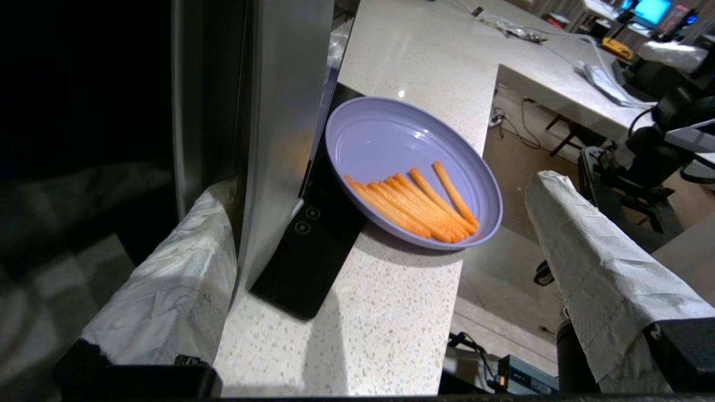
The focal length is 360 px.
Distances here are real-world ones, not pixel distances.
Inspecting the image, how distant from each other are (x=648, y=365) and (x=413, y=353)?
0.207 meters

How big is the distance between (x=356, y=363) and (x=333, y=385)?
21 mm

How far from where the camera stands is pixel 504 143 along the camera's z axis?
2131 mm

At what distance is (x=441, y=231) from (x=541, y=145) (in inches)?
89.77

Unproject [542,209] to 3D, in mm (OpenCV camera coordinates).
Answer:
(57, 1, 111)

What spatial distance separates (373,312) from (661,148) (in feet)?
1.827

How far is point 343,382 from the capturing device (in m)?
0.231

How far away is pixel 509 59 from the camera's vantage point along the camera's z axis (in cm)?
74.5

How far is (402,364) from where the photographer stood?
25.1cm

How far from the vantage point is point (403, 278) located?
0.979ft

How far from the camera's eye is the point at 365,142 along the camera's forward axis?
377mm

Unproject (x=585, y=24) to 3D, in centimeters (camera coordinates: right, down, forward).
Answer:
(167.3, -131.7, 264.1)

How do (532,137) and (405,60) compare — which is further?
(532,137)

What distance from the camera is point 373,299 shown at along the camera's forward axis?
27.6cm

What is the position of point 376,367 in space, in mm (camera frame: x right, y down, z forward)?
(13, 109, 244)

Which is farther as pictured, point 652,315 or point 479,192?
point 479,192

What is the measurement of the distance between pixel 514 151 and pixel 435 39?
164.2 cm

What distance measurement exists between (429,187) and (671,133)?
427mm

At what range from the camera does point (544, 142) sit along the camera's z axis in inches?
91.56

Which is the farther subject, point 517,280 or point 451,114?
point 517,280

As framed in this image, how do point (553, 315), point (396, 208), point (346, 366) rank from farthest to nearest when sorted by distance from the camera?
point (553, 315) > point (396, 208) > point (346, 366)

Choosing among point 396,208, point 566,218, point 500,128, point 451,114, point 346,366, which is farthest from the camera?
point 500,128

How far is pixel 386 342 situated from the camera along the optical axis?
258mm
